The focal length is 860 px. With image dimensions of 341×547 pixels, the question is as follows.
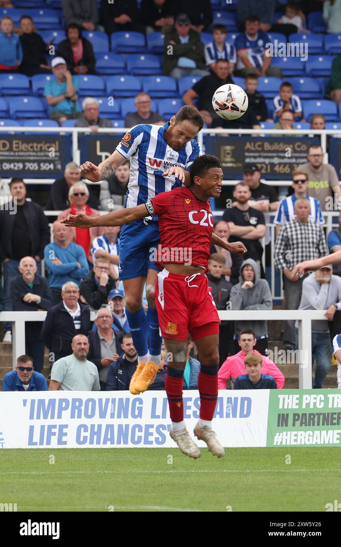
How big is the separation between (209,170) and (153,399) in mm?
4114

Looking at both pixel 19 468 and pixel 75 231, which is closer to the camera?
pixel 19 468

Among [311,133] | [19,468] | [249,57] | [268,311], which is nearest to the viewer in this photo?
[19,468]

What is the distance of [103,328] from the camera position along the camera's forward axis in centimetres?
1267

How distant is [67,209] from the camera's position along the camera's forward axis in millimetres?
14531

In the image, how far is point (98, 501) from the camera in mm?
7375

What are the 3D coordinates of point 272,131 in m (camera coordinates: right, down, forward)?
(1.86, -2.60, 15.76)

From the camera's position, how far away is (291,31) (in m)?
21.0

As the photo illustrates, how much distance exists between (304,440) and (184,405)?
1629mm

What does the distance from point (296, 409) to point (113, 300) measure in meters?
3.37

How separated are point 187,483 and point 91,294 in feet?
18.4

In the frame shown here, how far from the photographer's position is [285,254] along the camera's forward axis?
14164mm

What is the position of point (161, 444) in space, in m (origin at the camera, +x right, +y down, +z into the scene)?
(-0.12, 2.19, 11.02)

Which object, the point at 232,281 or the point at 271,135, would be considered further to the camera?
the point at 271,135

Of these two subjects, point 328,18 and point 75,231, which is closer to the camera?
point 75,231

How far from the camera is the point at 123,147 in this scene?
844cm

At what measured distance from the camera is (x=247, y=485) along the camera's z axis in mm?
8258

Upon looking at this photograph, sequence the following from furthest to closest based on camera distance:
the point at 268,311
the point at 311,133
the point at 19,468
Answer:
the point at 311,133, the point at 268,311, the point at 19,468

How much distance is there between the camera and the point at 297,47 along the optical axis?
20.9 meters

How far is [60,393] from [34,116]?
331 inches

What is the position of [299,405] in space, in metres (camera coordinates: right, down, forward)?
(1.70, 1.74, 11.31)

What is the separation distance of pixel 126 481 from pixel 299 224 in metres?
6.78

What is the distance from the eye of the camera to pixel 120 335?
42.0 feet
